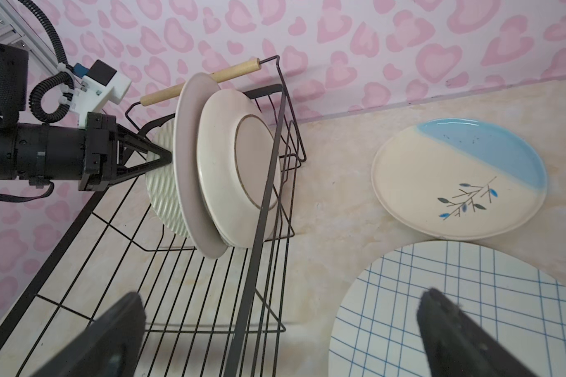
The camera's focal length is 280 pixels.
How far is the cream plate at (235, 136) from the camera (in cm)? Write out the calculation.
Physical size: about 18.9 cm
Opposite edges: (217, 229), (244, 94)
Size in the image = sqrt((244 - 217)^2 + (229 - 94)^2) = 138 px
Distance from the camera = focal length * physical size / size in the image = 280 * 18.9 / 138 = 38.3 cm
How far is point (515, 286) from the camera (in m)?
0.285
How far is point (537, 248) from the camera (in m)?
0.305
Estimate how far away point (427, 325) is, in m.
0.084
